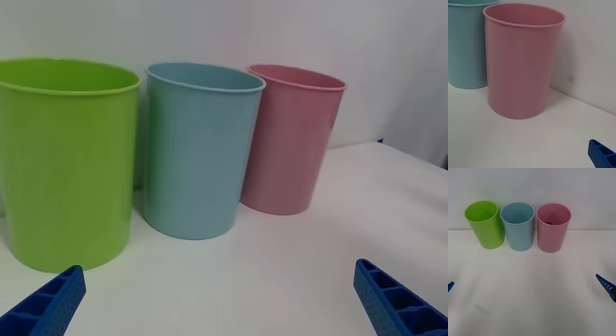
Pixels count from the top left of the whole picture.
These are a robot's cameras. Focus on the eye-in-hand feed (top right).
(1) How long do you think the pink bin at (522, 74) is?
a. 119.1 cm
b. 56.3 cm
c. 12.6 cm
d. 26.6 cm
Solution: d.
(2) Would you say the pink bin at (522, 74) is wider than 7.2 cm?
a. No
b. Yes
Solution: b.
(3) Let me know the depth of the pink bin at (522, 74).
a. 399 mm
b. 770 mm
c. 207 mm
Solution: a.
